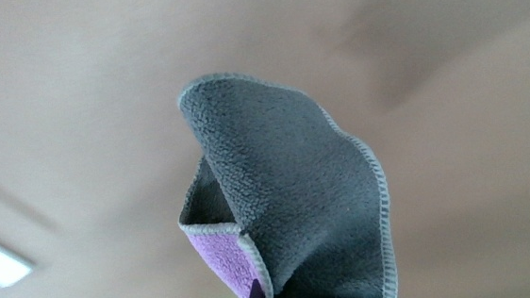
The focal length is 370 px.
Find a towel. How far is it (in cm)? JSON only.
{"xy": [286, 209], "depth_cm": 14.1}
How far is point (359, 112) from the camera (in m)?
0.387
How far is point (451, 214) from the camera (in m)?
0.463
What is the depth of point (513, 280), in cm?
53.5
